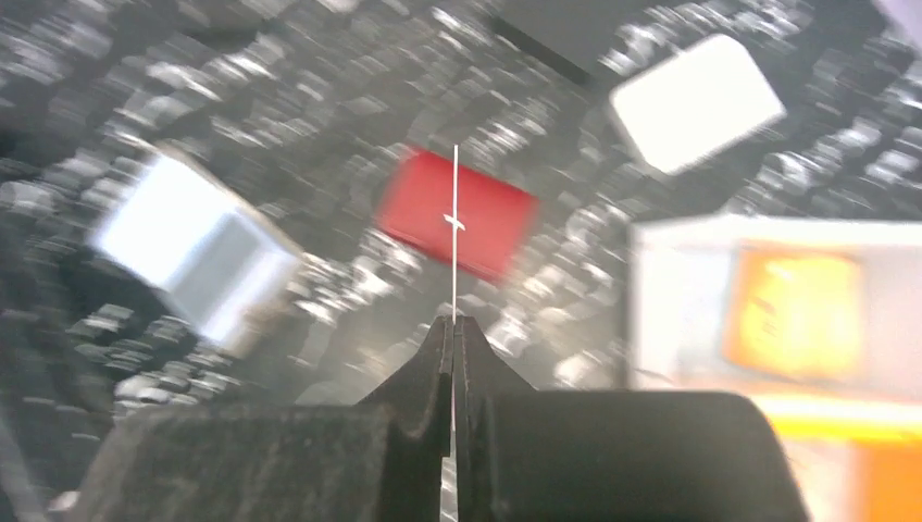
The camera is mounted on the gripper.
1. Width across the holder, please. I need it in centimetres.
Probably around 14.4 centimetres.
2. What distance is the holder from the camera at? I need it in centimetres.
About 38.4 centimetres.
3. Where along the depth axis is the card, counting from the camera? I need it in centimetres.
Somewhere near 35.3 centimetres.
4. Q: distance between the holder seen at (x=196, y=248) and the card seen at (x=455, y=218)? I need it in centimetres.
Best guess: 21.6 centimetres.
